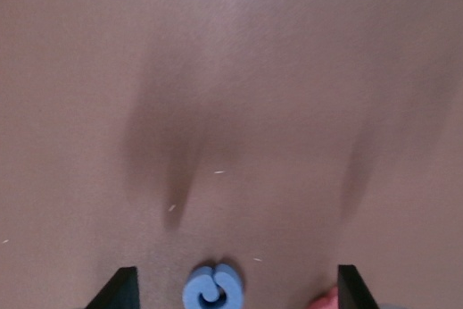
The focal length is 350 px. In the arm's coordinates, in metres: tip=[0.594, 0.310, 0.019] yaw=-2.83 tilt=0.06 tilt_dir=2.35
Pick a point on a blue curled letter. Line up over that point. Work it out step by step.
Blue curled letter: at (212, 294)
Spot straight below the gripper: (239, 251)
Error right in the picture ≈ -0.014 m
Error up in the picture ≈ -0.020 m
Picture right, in the arm's axes = (cos(yaw), sin(yaw)) = (cos(-2.83), sin(-2.83)) = (-0.952, -0.307)
Picture up, in the arm's axes = (-sin(yaw), cos(yaw)) = (0.307, -0.952)
Move = error right × picture right + error up × picture up = -0.014 × (-0.952, -0.307) + (-0.020) × (0.307, -0.952) = (0.007, 0.023) m
Target = tip + move = (0.594, 0.310) + (0.007, 0.023) = (0.601, 0.333) m
Distance to move = √(0.007² + 0.023²) = 0.024 m
Lined up to begin with (within 0.02 m)? 0.024 ≥ 0.02, so no
